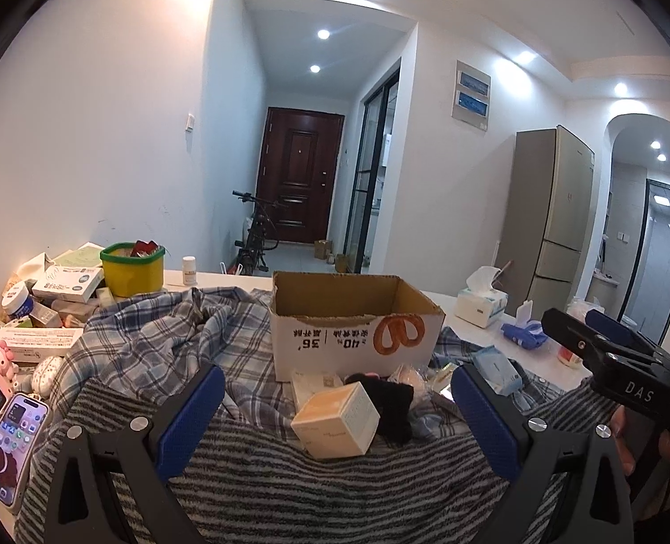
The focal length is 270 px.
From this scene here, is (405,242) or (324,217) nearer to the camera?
(405,242)

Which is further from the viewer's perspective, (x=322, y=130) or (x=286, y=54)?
(x=322, y=130)

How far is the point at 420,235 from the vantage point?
178.2 cm

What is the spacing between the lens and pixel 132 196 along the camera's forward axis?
0.787 metres

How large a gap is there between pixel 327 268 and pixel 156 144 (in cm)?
264.0

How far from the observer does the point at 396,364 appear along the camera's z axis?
0.334 m

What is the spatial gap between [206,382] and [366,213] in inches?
109.43

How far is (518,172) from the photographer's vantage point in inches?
64.67

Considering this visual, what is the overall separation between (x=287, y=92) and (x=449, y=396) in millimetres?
4492

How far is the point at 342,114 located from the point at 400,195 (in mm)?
2935

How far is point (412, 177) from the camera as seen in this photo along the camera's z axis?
1.651 meters

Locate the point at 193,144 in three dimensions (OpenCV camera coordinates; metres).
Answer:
(-0.800, -0.735, 1.282)

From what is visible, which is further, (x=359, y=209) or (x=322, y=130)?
(x=322, y=130)

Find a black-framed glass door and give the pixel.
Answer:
(372, 182)

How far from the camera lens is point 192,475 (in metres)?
0.130

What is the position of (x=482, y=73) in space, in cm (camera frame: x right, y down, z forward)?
(110.7, -153.1, 143.6)

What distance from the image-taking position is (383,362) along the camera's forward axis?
1.077ft

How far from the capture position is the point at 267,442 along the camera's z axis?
0.178 metres
